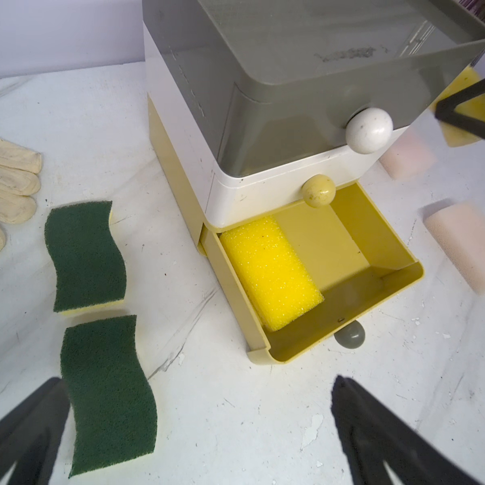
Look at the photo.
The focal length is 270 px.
Looking down the gripper's axis, the fingertips are behind the yellow sponge seen at (283, 294) by 17.7 cm.
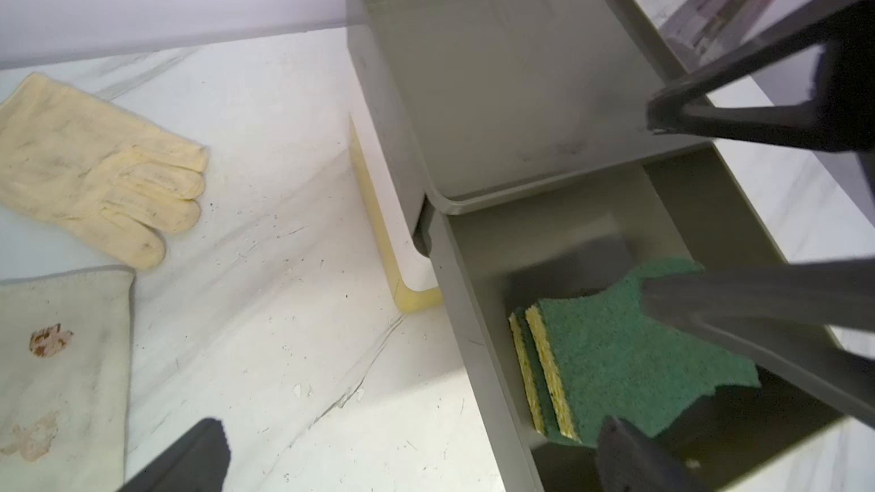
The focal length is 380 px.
Looking down the gripper's axis, the fingertips are behind the sponge seen at (625, 366) by 7.8 cm.
